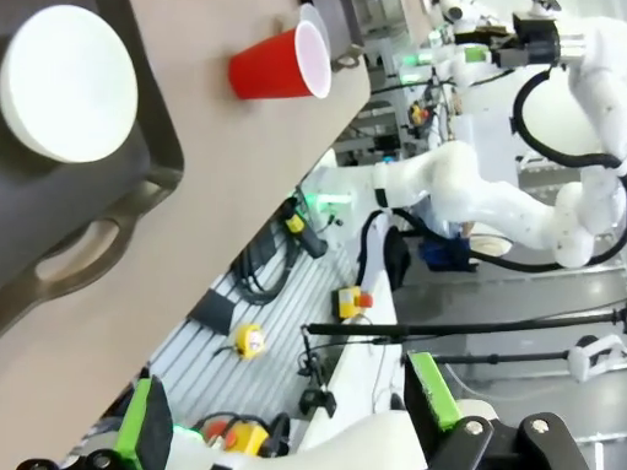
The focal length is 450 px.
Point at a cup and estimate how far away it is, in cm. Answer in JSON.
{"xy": [287, 65], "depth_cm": 50.2}
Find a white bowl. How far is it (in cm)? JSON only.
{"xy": [66, 81], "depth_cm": 27.2}
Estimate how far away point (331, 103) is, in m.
0.888
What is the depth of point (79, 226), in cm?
33.7
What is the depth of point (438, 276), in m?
4.305
